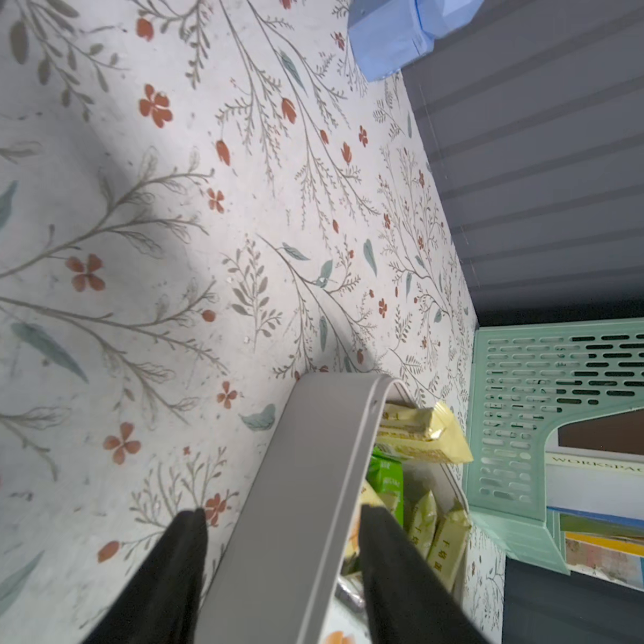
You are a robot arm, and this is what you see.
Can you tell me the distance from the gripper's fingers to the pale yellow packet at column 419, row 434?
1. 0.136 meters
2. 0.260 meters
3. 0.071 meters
1
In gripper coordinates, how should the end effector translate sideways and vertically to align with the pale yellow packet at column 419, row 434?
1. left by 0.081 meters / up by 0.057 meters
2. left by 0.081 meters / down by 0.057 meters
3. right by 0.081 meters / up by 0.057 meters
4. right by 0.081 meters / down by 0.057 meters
4
